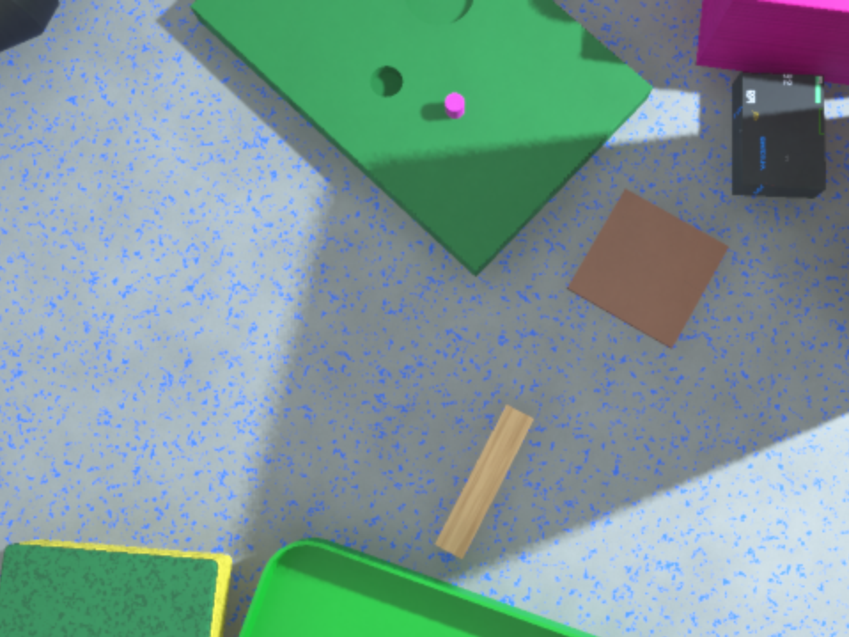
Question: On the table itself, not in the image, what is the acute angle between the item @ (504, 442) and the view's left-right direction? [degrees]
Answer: About 62 deg.

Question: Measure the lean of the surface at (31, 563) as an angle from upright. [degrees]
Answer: About 90 deg.

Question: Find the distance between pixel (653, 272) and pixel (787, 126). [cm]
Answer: About 10.1 centimetres.

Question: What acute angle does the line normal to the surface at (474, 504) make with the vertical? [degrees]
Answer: About 0 deg.

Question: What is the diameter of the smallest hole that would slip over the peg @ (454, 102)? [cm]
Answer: About 1.0 centimetres.

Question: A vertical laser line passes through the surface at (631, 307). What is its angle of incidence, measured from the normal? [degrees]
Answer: About 0 deg.

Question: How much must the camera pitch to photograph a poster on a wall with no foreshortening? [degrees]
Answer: About 80 deg.

